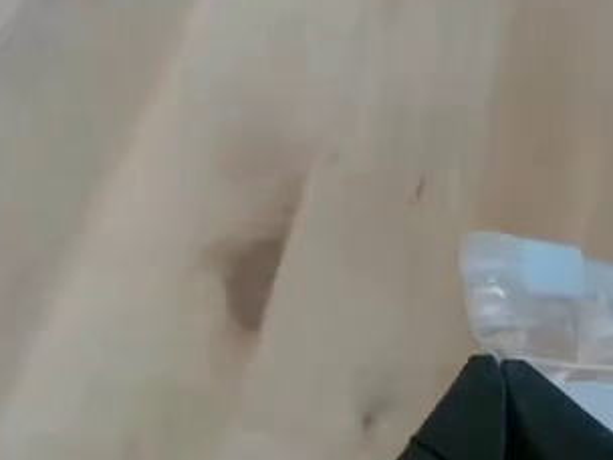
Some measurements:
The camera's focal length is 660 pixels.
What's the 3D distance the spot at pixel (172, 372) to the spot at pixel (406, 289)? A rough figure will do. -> 56 mm
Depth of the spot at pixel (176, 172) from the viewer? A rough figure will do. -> 172 mm
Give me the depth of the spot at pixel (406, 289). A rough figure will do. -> 157 mm
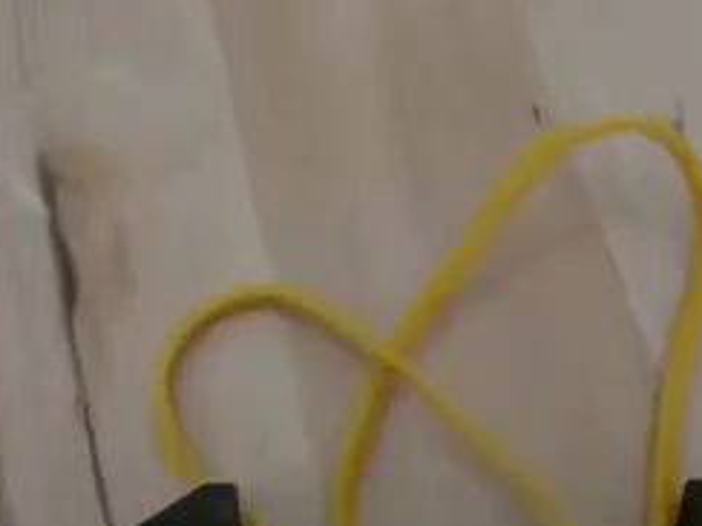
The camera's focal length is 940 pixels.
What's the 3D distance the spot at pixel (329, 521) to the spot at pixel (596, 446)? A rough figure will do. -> 30 mm
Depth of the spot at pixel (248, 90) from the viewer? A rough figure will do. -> 115 mm
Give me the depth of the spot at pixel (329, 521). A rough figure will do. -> 96 mm
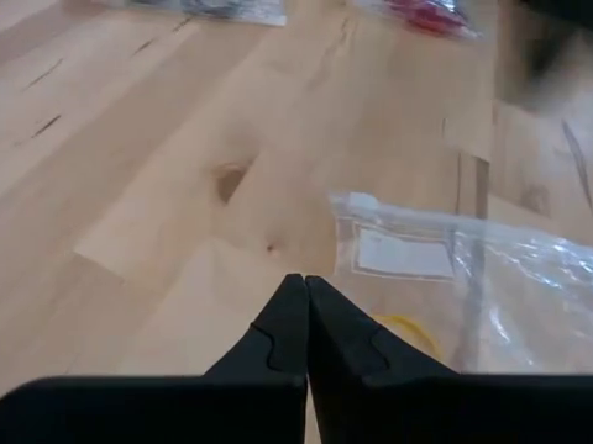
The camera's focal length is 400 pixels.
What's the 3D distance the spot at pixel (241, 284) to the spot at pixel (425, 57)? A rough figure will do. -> 265 mm
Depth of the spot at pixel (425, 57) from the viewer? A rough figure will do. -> 336 mm
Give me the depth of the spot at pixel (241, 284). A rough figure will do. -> 170 mm
